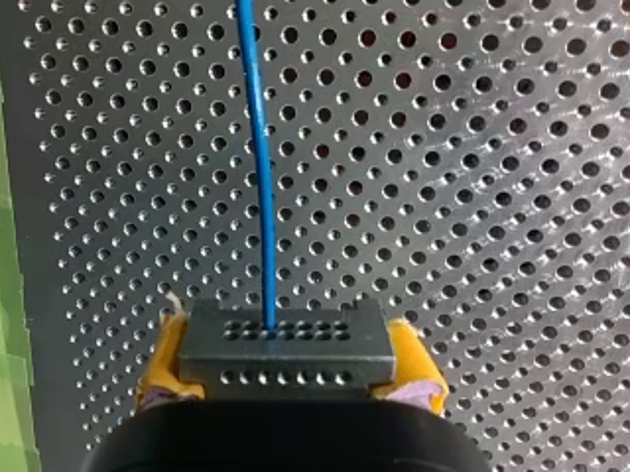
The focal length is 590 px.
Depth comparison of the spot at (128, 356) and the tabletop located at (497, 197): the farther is the spot at (128, 356).
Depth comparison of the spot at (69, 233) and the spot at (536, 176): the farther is the spot at (69, 233).
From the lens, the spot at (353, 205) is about 0.348 m away.
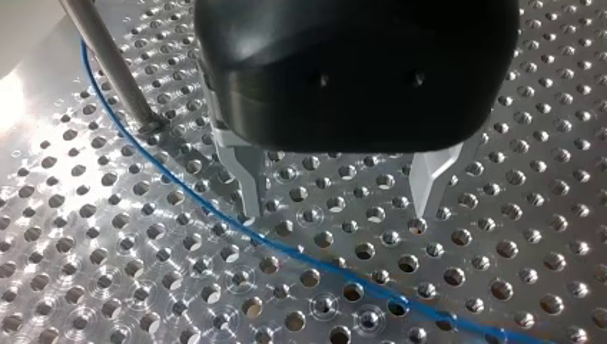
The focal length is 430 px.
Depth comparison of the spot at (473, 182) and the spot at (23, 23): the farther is the spot at (23, 23).
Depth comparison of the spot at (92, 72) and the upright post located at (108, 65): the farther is the spot at (92, 72).
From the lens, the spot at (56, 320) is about 0.196 m away.
